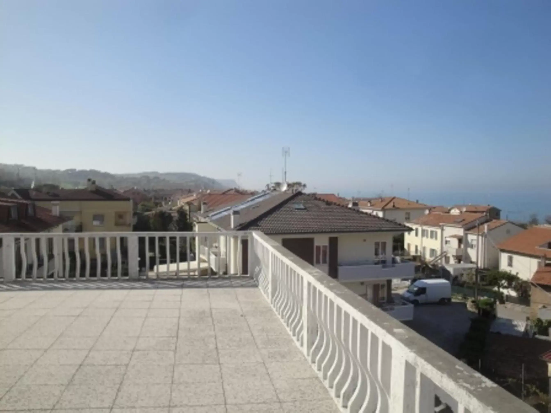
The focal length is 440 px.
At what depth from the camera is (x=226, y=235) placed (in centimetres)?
665

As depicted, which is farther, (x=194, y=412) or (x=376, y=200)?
(x=376, y=200)

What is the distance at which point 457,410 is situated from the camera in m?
1.37

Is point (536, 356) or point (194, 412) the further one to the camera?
point (536, 356)

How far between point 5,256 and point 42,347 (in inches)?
124

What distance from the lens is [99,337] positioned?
3.95 m

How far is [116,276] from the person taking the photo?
22.9 ft

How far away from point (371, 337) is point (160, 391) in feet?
5.22

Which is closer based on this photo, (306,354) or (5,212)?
(306,354)

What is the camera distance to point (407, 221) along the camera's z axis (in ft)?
188

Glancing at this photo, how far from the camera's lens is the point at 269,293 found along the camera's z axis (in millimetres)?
5238

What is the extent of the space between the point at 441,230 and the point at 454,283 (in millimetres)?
7397

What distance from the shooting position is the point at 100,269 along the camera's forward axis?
6.41 m

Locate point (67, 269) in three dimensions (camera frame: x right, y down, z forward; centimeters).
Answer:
(-309, 94, 649)

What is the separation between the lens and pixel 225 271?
870cm

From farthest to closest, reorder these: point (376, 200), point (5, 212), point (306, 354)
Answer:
point (376, 200) → point (5, 212) → point (306, 354)

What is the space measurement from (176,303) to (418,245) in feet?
166

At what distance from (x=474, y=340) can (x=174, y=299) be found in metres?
20.8

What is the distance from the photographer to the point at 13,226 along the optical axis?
18.7m

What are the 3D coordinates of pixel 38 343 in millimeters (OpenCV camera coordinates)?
(-2049, 1185, 3771)

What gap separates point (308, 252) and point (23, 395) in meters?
16.1

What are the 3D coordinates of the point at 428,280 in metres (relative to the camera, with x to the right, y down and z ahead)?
(11.94, 5.77, 34.06)

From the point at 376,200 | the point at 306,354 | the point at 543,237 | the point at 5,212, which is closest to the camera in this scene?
the point at 306,354
